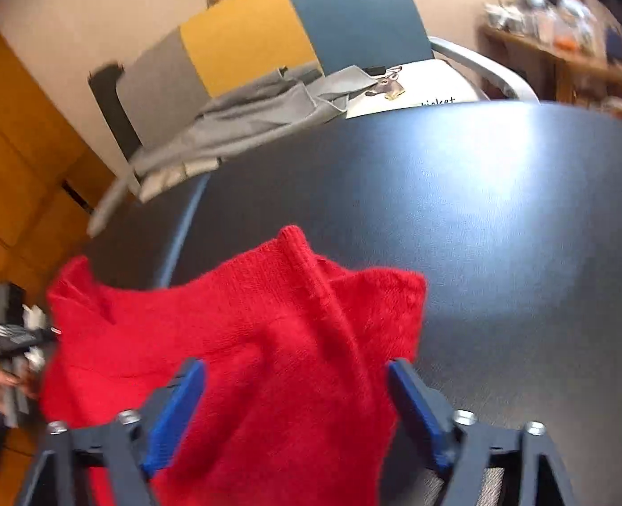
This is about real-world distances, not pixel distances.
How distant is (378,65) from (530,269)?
82.4 cm

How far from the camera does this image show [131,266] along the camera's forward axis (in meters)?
0.376

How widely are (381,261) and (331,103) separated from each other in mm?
510

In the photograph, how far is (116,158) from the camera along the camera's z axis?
123.8 cm

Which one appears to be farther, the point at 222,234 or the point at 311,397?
the point at 222,234

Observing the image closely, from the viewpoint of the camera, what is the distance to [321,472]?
4.61 inches

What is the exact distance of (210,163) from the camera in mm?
711

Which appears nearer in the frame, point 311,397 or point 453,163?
point 311,397

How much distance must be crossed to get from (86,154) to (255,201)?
148.7 cm

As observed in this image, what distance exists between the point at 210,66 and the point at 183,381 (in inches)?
39.58

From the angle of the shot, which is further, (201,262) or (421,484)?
(201,262)

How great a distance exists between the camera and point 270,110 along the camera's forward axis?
27.91 inches

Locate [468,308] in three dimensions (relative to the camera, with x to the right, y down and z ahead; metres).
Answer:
(0.119, 0.038, 0.178)

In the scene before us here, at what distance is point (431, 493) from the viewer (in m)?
0.110

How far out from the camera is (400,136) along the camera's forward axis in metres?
0.325

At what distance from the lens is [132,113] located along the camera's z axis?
0.847 m

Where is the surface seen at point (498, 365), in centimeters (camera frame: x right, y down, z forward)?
(13.2, 7.2, 14.4)
